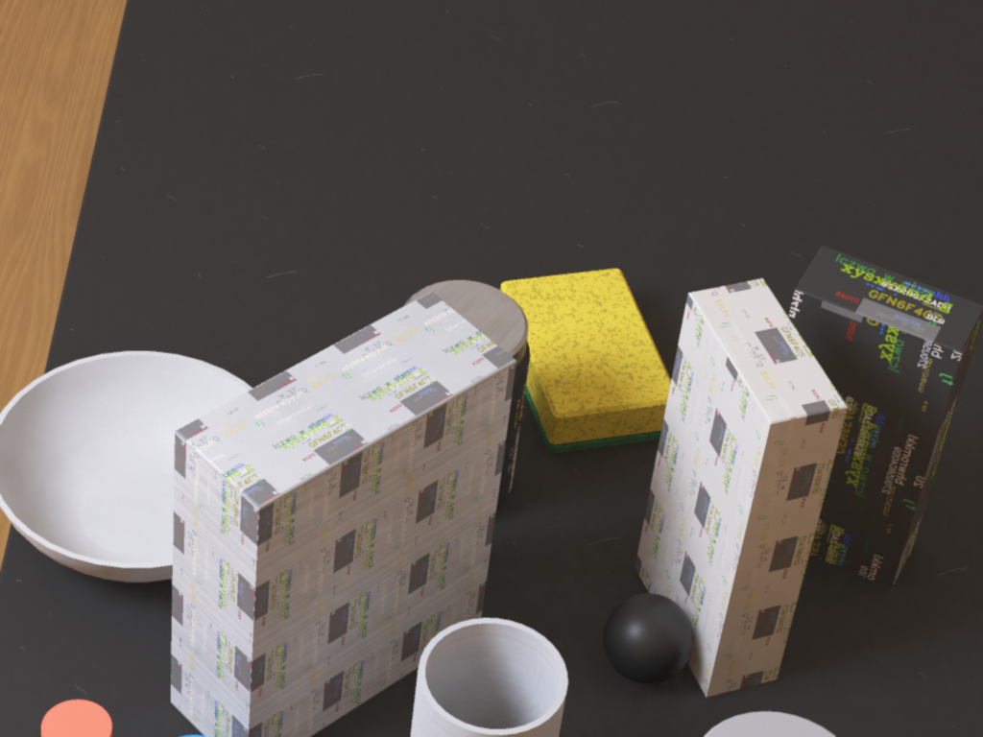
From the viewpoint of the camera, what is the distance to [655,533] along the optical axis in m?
1.360

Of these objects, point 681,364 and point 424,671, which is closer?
point 424,671

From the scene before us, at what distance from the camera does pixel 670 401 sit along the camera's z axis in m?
1.307

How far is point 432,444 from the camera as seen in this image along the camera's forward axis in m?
1.216

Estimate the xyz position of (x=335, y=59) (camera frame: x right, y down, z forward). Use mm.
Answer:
(-99, -196, 1686)

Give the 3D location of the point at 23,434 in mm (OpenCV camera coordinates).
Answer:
(-243, 34, 1383)

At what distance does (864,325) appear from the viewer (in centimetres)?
130.0

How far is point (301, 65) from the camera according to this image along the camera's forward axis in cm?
167.8

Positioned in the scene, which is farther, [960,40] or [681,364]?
[960,40]

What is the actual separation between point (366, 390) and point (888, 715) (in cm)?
33.6

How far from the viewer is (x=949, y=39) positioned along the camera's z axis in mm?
1763

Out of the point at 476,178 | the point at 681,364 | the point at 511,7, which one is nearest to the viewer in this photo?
the point at 681,364

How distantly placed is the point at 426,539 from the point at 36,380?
9.98 inches

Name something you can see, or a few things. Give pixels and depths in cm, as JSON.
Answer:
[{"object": "sponge", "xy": [590, 361], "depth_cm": 146.3}]

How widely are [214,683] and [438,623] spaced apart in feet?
0.410

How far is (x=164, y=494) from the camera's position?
4.586 feet

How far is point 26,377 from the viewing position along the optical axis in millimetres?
2433

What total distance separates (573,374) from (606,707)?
0.209 meters
